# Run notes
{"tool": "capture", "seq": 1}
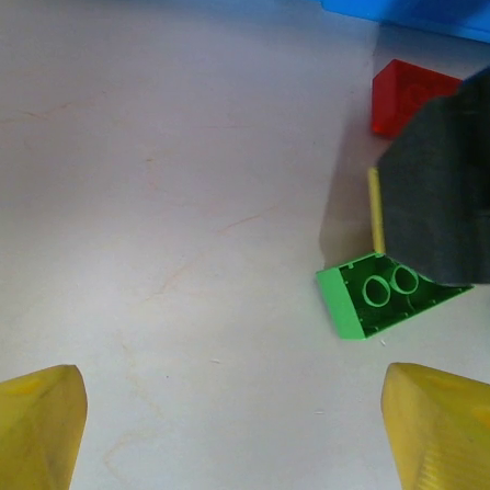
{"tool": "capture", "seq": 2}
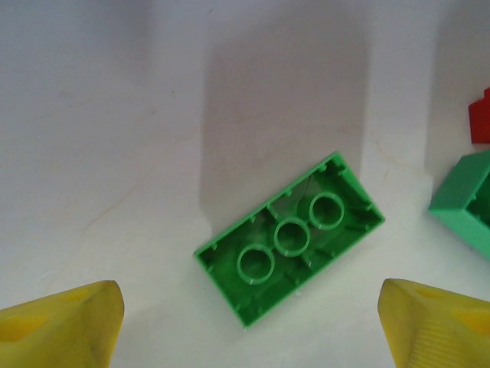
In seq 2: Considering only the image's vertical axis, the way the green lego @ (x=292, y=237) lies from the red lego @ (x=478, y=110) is down.
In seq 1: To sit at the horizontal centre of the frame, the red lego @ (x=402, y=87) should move left.
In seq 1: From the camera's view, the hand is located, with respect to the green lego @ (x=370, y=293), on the left.
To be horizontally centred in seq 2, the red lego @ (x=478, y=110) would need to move left.
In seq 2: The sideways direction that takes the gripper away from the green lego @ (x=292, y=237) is left.
